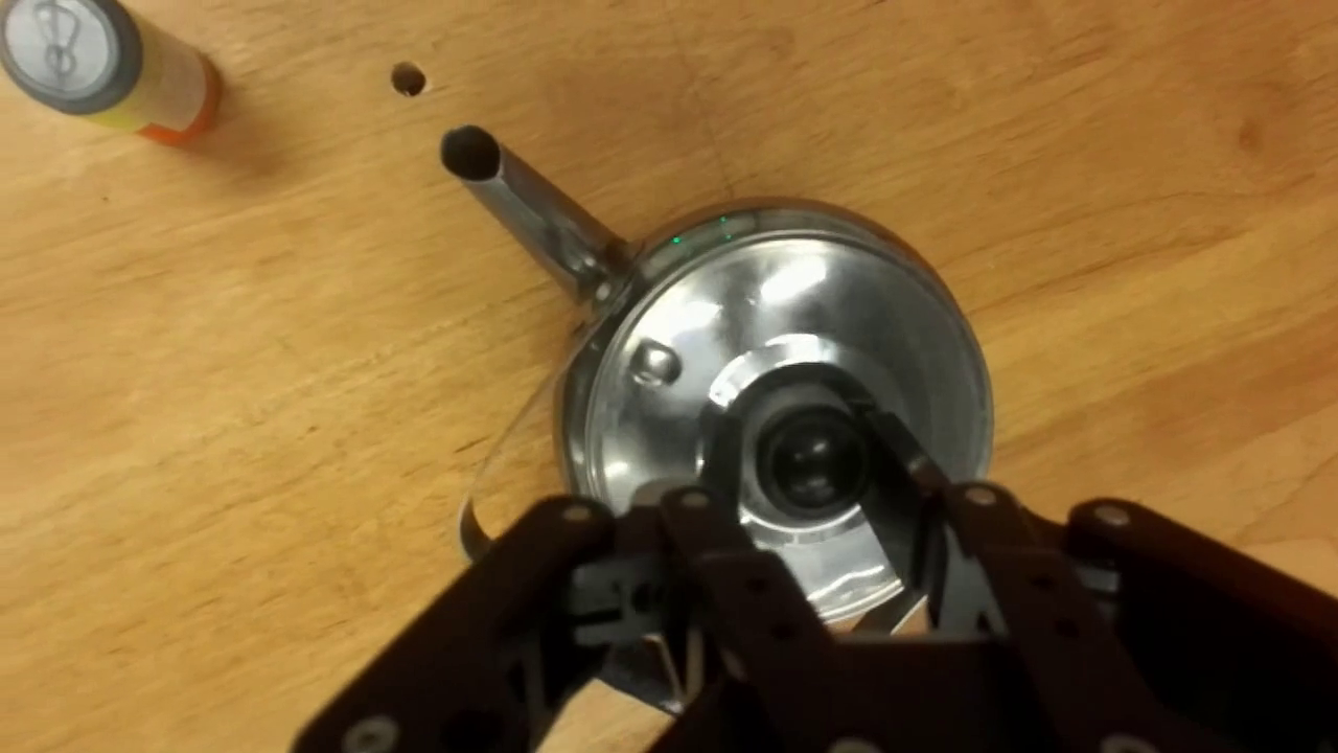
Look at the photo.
If the image is read out row by row starting from the top, is the lid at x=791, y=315 reached after the dark round knob?

No.

If objects in the photo were listed from top to bottom, which of the lid or the dark round knob would come earlier?

The lid.

